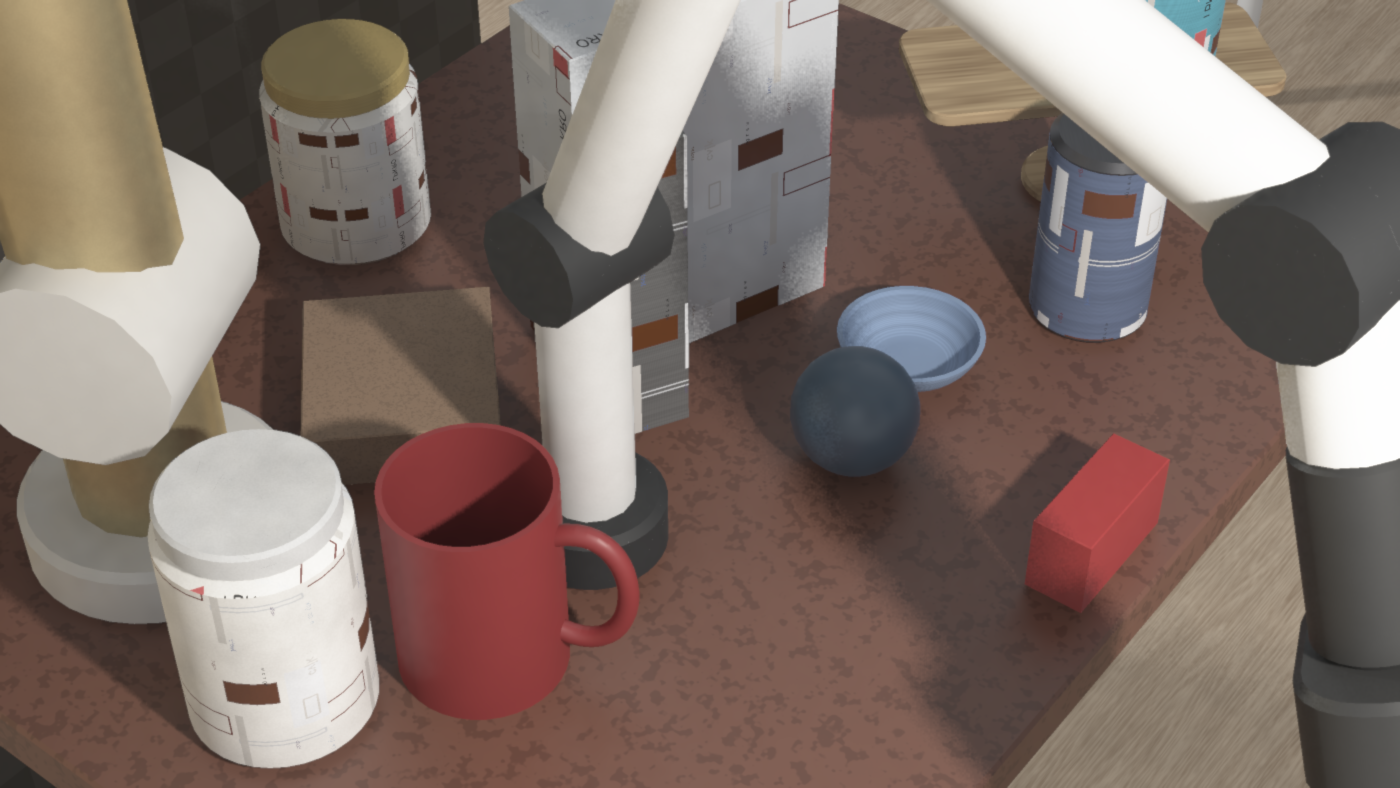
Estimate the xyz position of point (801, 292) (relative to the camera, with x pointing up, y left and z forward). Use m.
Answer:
(0.057, -0.057, 1.248)

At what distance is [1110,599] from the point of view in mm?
1077

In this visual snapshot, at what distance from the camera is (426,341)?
1.17 meters

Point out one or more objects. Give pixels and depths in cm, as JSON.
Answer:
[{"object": "ball", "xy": [855, 411], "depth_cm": 109.6}, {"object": "can", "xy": [1093, 240], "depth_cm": 116.9}]

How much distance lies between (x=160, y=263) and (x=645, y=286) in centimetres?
24.7

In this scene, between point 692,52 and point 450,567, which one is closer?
point 692,52

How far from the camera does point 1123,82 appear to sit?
0.70 metres

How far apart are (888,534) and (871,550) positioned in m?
0.01

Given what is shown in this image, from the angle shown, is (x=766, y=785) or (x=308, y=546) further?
(x=766, y=785)

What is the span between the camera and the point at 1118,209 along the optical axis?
1153 millimetres

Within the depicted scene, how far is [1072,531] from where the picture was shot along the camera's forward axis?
1048 millimetres

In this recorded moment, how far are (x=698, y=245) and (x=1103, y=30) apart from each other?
491 millimetres

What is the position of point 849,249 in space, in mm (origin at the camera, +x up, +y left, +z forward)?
(84, -87, 1282)

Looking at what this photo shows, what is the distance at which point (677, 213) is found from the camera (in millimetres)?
1081

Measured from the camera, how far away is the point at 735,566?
1.09 metres

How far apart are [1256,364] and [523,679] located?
456mm

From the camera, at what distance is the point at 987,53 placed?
4.178ft

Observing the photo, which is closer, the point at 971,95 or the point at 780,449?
the point at 780,449
